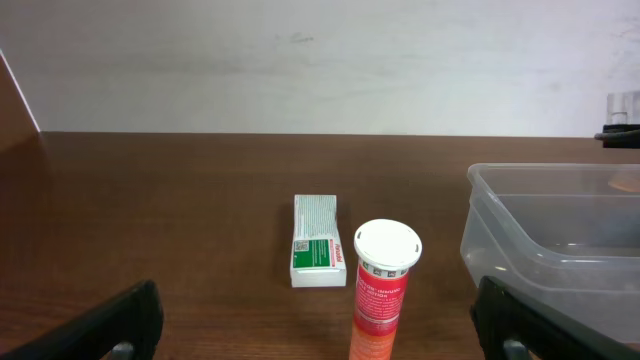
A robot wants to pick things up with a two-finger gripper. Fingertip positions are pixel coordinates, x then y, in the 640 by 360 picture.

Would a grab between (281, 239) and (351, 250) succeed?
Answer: Yes

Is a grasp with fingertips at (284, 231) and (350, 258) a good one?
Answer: Yes

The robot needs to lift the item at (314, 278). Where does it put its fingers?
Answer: [[285, 243], [346, 241]]

